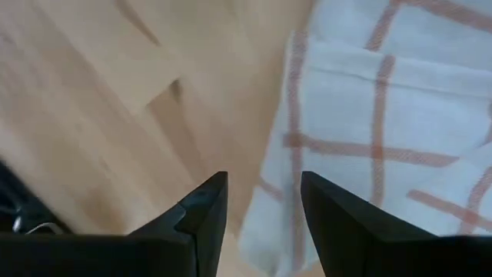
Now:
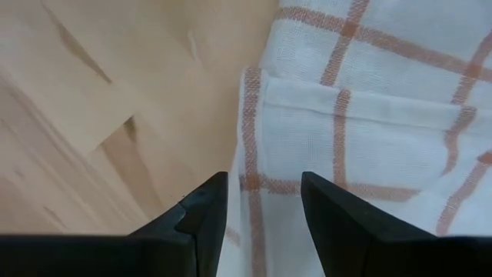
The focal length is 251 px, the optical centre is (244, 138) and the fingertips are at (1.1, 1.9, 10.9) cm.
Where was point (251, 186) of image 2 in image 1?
[293, 144]
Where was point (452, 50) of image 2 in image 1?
out of view
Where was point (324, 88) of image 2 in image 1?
[368, 54]
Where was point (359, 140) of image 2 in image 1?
[399, 106]
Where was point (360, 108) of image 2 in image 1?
[404, 74]
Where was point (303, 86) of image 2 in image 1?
[348, 51]
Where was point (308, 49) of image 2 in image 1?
[356, 13]
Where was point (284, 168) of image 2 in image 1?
[324, 130]
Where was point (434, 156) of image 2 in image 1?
[476, 125]
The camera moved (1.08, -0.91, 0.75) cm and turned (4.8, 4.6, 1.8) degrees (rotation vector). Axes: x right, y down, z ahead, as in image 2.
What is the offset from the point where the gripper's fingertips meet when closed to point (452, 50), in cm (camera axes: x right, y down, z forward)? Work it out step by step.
In image 1: out of view, so can't triangulate
Estimated depth ≈ 12.6 cm
Right of the camera ≈ 10.6 cm
Down from the camera ≈ -4.5 cm
From the fingertips = (right, down, depth) − fingertips = (10.6, -4.5, 12.6) − (1.1, 1.9, 10.9) = (9.5, -6.4, 1.7) cm
Is that point where the fingertips would close? no
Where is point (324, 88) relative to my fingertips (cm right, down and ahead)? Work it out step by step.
In image 1: (368, 54)
Lens distortion: small
Without the rotation = (368, 54) rotated by (-4.8, -4.6, -1.8) degrees = (339, 76)
Parallax in x = 339 − 324 = 15 px
Pixels from centre = 339 − 244 = 95 px
Depth = (focal length × move right − pixels from centre × move ahead) / parallax = (251 × 1.08 − 95 × 0.75) / 15 = (271.08 − 71.25) / 15 = 199.83 / 15 = 13.3 cm
Right of the camera = (x − centre x) × depth / focal length = (324 − 244) × 13.3 / 251 = 4.2 cm
Down from the camera = (y − centre y) × depth / focal length = (88 − 138) × 13.3 / 251 = -2.6 cm
From the fingertips = (right, down, depth) − fingertips = (4.2, -2.6, 13.3) − (1.1, 1.9, 10.9) = (3.1, -4.5, 2.4) cm
Is that point where the fingertips would close? no
